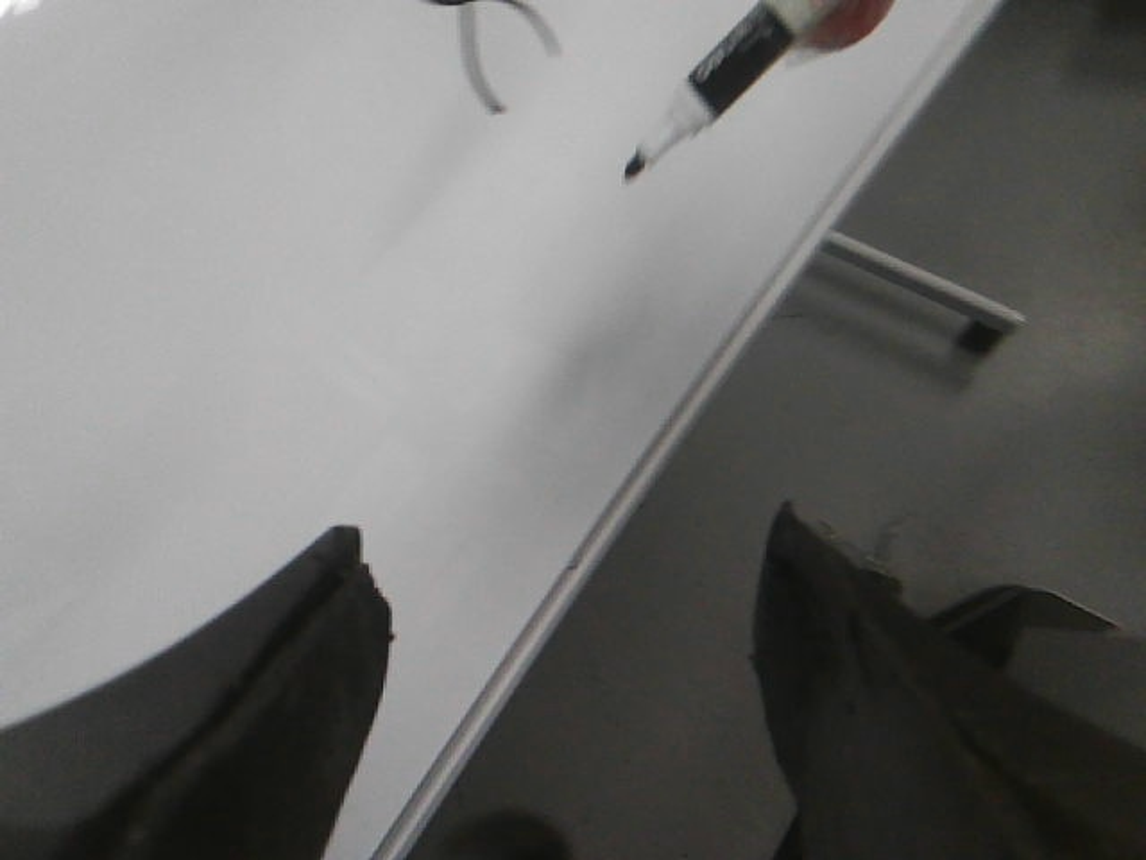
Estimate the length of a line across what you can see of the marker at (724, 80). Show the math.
Physical size ≈ 1.4 cm
Endpoints: (704, 60), (739, 96)
Size in pixels = √((739 - 704)² + (96 - 60)²) = 50 px
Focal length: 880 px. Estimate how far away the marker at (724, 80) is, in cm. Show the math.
Depth = focal length · physical size / size in pixels = 880 · 1.4 / 50 = 24.6 cm
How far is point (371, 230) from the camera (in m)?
0.349
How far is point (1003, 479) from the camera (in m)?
1.165
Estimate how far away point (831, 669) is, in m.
0.093
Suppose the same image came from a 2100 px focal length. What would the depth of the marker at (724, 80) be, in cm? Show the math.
Depth = focal length · physical size / size in pixels = 2100 · 1.4 / 50 = 58.8 cm
